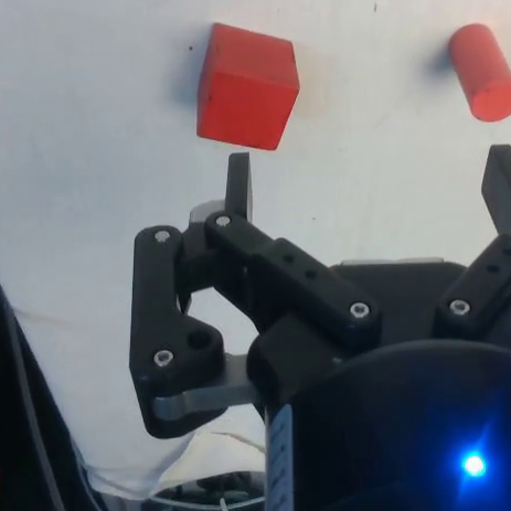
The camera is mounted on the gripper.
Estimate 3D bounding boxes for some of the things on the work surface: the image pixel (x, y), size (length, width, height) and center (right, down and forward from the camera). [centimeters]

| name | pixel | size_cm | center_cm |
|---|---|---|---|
| red cube | [249, 81] | [5.1, 4.9, 5.2] | [-0.8, -10.3, 40.7] |

